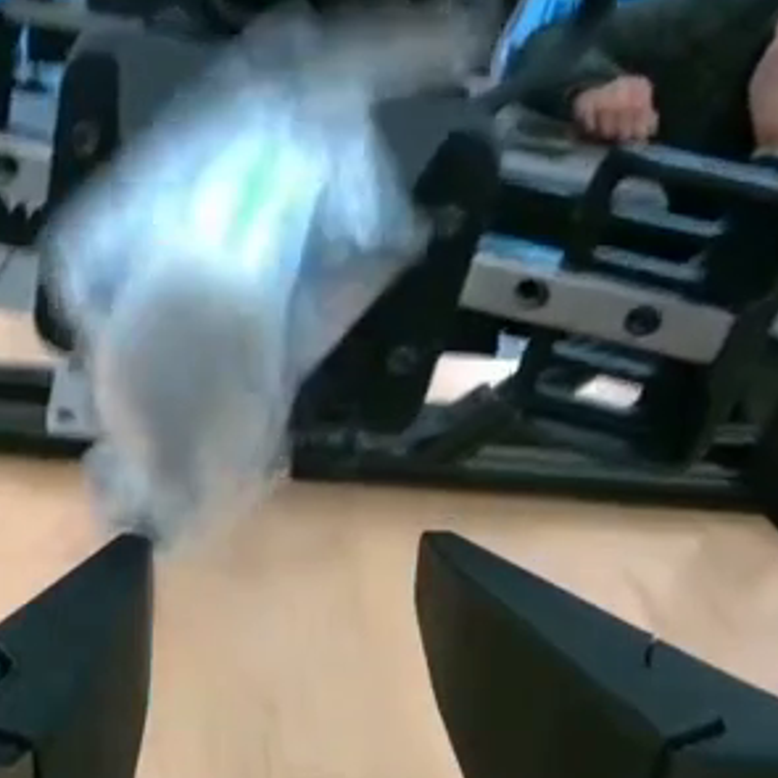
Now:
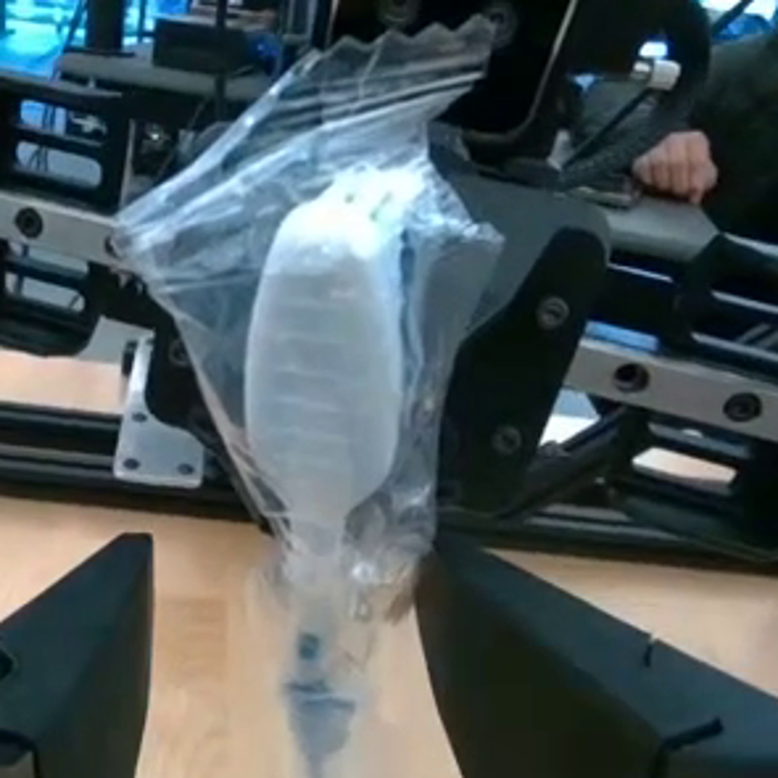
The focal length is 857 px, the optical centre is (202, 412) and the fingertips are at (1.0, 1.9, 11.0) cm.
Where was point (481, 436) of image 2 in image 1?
[377, 358]
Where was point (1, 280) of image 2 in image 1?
out of view
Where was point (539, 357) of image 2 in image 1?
[432, 273]
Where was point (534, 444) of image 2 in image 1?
[429, 365]
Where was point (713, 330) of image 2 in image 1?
[614, 244]
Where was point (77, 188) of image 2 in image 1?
out of view
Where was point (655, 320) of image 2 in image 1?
[556, 234]
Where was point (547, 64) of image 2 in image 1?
out of view
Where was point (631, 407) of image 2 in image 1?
[533, 327]
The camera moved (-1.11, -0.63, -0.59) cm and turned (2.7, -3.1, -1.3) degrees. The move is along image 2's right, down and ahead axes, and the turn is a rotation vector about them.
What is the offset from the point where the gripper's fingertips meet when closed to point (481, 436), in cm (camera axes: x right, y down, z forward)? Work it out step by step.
In image 1: (377, 358)
Lens distortion: small
Without the rotation = (377, 358) rotated by (-2.7, 3.1, 1.3) degrees = (426, 403)
Parallax in x = 426 - 481 = -55 px
Pixels from centre = 426 - 202 = 224 px
Depth = (focal length * move right - pixels from centre * move ahead) / parallax = (857 * (-1.11) - 224 * (-0.59)) / (-55) = (-951.27 - (-132.16)) / (-55) = -819.11 / (-55) = 14.9 cm
Right of the camera = (x - centre x) * depth / focal length = (481 - 202) * 14.9 / 857 = 4.9 cm
Down from the camera = (y - centre y) * depth / focal length = (436 - 412) * 14.9 / 857 = 0.4 cm
From the fingertips = (right, down, depth) - fingertips = (4.9, 0.4, 14.9) - (1.0, 1.9, 11.0) = (3.9, -1.5, 3.9) cm
Would the fingertips close on that exact spot? no
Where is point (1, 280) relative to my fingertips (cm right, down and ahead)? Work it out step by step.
In image 1: out of view, so can't triangulate
Estimated depth ≈ 18.5 cm
Right of the camera = (x - centre x) * depth / focal length = (1 - 202) * 18.5 / 857 = -4.3 cm
Down from the camera = (y - centre y) * depth / focal length = (280 - 412) * 18.5 / 857 = -2.8 cm
From the fingertips = (right, down, depth) - fingertips = (-4.3, -2.8, 18.5) - (1.0, 1.9, 11.0) = (-5.3, -4.7, 7.5) cm
Would the fingertips close on that exact spot? no
